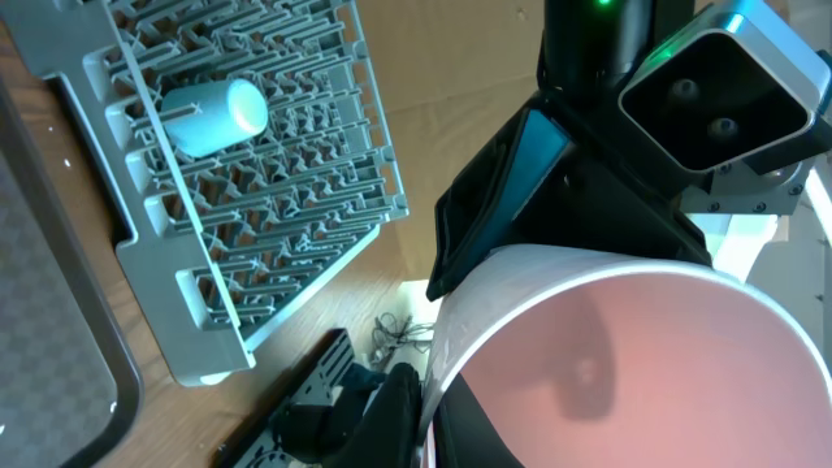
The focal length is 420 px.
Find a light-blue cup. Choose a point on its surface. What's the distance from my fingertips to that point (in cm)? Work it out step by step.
Where the fingertips would meet: pixel (414, 384), depth ≈ 9.5 cm
Light-blue cup: pixel (229, 121), depth ≈ 41.5 cm
Ahead = object depth − fingertip depth = 41.5 − 9.5 = 32.0 cm
Right of the fingertips ≈ -18.6 cm
Down from the fingertips ≈ -14.5 cm
Straight-line distance = √(ahead² + right² + down²) = √(32.0² + (-18.6)² + (-14.5)²) = 39.8 cm
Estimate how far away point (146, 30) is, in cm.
43.5
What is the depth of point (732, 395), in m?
0.106
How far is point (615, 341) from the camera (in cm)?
12.7
